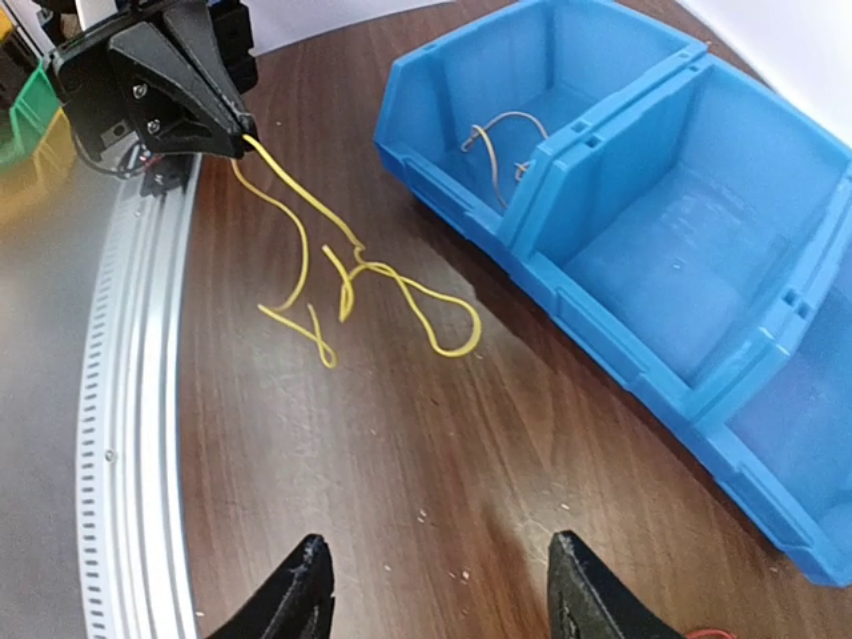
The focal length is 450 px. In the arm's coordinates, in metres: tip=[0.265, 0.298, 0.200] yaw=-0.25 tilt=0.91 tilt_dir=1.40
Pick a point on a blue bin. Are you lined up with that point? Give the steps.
Blue bin: pixel (675, 225)
Going straight down, the gripper lands at: (474, 545)
Error right in the image ≈ 0.181 m
Error up in the image ≈ 0.224 m
Image right, in the arm's axes = (cos(yaw), sin(yaw)) = (cos(-0.25), sin(-0.25)) = (0.969, -0.247)
Image up, in the arm's axes = (-sin(yaw), cos(yaw)) = (0.247, 0.969)
Move = error right × image right + error up × image up = 0.181 × (0.969, -0.247) + 0.224 × (0.247, 0.969) = (0.231, 0.172) m
Goal = tip + move = (0.265, 0.298) + (0.231, 0.172) = (0.496, 0.470) m
Length of the move = √(0.231² + 0.172²) = 0.288 m
Lined up (within 0.02 m)? 0.288 ≥ 0.02, so no
